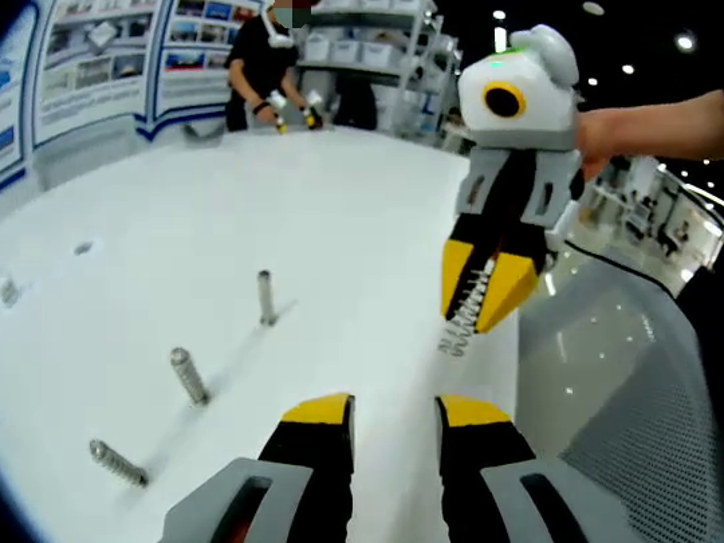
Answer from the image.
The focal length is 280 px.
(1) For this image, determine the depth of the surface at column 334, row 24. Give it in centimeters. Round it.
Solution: 208 centimeters
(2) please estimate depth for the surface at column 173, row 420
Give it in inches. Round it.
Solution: 6 inches
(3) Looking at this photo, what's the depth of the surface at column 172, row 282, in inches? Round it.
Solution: 11 inches
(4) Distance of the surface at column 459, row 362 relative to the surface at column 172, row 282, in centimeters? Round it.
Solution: 33 centimeters
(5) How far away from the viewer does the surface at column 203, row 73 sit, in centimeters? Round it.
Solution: 162 centimeters
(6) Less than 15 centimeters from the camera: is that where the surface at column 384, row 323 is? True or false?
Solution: false
